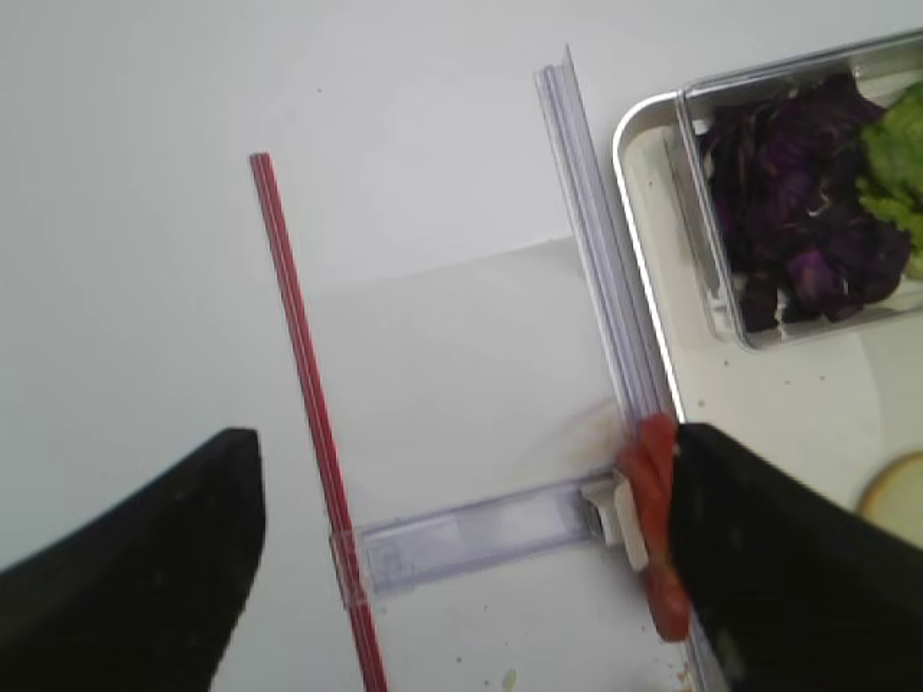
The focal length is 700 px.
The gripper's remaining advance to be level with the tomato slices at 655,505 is 159 mm.
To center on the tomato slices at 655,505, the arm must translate right.
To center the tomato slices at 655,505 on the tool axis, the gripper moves 86 mm right and 125 mm down.
